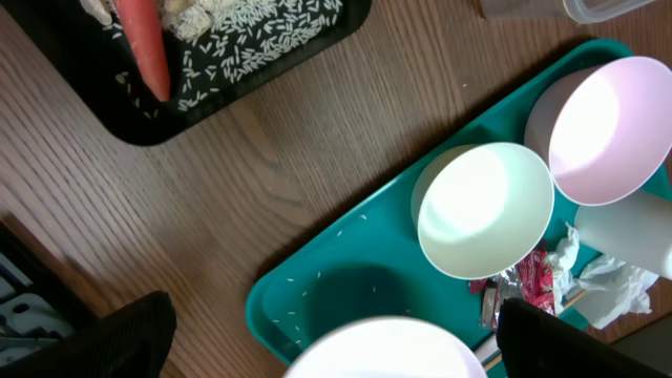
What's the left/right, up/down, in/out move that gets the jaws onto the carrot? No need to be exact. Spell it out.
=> Left by five inches / up by three inches / forward by six inches.
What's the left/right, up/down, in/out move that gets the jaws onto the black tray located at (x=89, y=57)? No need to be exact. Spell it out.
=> Left by six inches / up by two inches / forward by seven inches.
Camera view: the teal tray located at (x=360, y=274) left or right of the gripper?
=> Right.
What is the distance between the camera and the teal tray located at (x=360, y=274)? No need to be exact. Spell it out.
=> Thirteen inches.
